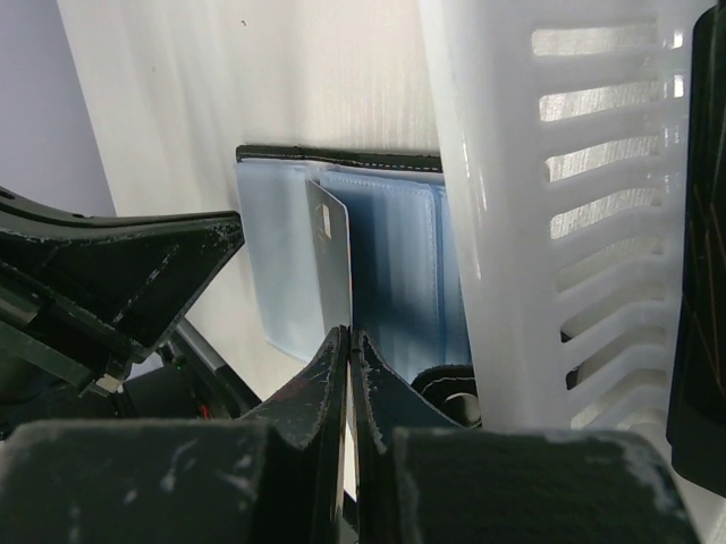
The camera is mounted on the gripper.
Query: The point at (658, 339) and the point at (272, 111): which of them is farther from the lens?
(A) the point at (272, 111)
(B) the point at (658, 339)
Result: (A) the point at (272, 111)
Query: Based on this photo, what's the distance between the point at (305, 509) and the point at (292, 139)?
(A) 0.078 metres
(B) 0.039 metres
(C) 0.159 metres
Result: (C) 0.159 metres
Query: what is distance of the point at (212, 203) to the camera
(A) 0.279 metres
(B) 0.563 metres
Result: (A) 0.279 metres
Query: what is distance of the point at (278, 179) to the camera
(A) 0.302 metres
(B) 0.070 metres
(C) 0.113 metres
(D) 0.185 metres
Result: (D) 0.185 metres
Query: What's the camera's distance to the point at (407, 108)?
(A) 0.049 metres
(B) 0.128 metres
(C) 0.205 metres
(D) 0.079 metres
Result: (B) 0.128 metres
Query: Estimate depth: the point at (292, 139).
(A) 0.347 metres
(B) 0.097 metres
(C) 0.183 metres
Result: (C) 0.183 metres
